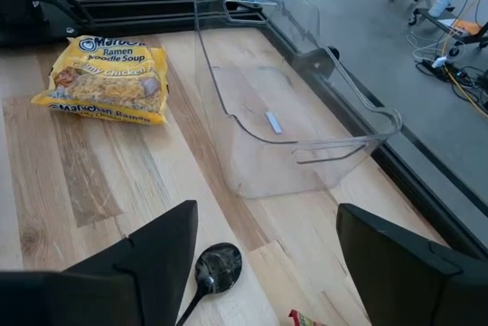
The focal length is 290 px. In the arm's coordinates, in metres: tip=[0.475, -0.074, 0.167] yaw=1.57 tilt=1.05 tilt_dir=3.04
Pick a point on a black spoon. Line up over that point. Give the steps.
Black spoon: at (218, 265)
Going straight down, the gripper lands at: (215, 318)
Gap right in the image ~ -0.001 m
Gap up in the image ~ 0.041 m
Image right, in the arm's axes = (cos(yaw), sin(yaw)) = (cos(1.57), sin(1.57)) = (0.001, 1.000)
Image up, in the arm's axes = (-sin(yaw), cos(yaw)) = (-1.000, 0.001)
Move = gap right * image right + gap up * image up = -0.001 * (0.001, 1.000) + 0.041 * (-1.000, 0.001) = (-0.041, -0.001) m
New position = tip + move = (0.475, -0.074) + (-0.041, -0.001) = (0.434, -0.075) m
Distance to move = sqrt((-0.041)**2 + (-0.001)**2) = 0.041 m
Lined up before moving (within 0.02 m)? 0.041 >= 0.02, so no
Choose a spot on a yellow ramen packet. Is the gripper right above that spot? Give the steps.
Yellow ramen packet: at (107, 78)
Going straight down, the gripper lands at: (215, 318)
Gap right in the image ~ -0.141 m
Gap up in the image ~ 0.226 m
Image right, in the arm's axes = (cos(yaw), sin(yaw)) = (cos(1.57), sin(1.57)) = (0.001, 1.000)
Image up, in the arm's axes = (-sin(yaw), cos(yaw)) = (-1.000, 0.001)
Move = gap right * image right + gap up * image up = -0.141 * (0.001, 1.000) + 0.226 * (-1.000, 0.001) = (-0.226, -0.141) m
New position = tip + move = (0.475, -0.074) + (-0.226, -0.141) = (0.249, -0.215) m
Distance to move = sqrt((-0.226)**2 + (-0.141)**2) = 0.266 m
Lined up (within 0.02 m)? 0.266 >= 0.02, so no
